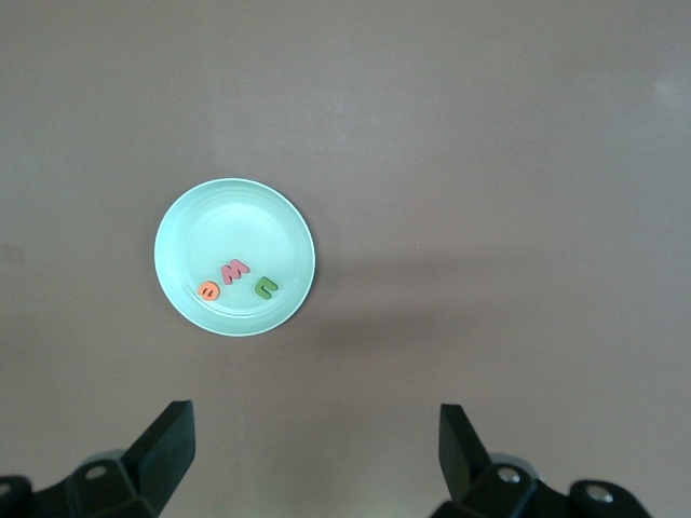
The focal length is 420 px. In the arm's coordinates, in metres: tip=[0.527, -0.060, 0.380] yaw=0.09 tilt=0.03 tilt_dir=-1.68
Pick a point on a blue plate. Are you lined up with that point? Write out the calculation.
Blue plate: pixel (233, 250)
Going straight down, the gripper lands at: (338, 263)
Error right in the picture ≈ -0.134 m
Error up in the picture ≈ 0.018 m
Picture right, in the arm's axes = (cos(yaw), sin(yaw)) = (cos(0.09), sin(0.09)) = (0.996, 0.090)
Picture up, in the arm's axes = (-sin(yaw), cos(yaw)) = (-0.090, 0.996)
Move = error right × picture right + error up × picture up = -0.134 × (0.996, 0.090) + 0.018 × (-0.090, 0.996) = (-0.135, 0.006) m
New position = tip + move = (0.527, -0.060) + (-0.135, 0.006) = (0.392, -0.054) m
Length of the move = √((-0.135)² + 0.006²) = 0.135 m
Lined up (within 0.02 m)? 0.135 ≥ 0.02, so no
